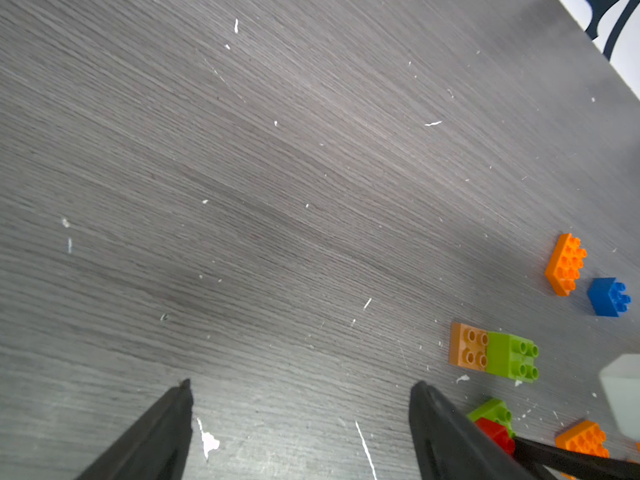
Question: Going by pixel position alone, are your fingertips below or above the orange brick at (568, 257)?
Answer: below

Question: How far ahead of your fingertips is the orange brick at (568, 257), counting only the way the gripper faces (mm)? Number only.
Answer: 209

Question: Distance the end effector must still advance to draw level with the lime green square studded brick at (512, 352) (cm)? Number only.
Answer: 10.2

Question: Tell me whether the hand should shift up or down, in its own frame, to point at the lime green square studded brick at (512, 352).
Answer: down

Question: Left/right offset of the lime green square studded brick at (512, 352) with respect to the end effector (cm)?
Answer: 17.4 to the right

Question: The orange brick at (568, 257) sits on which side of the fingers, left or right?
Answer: right

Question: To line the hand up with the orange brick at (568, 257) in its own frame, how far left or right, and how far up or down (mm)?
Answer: 303 to the right and 65 down

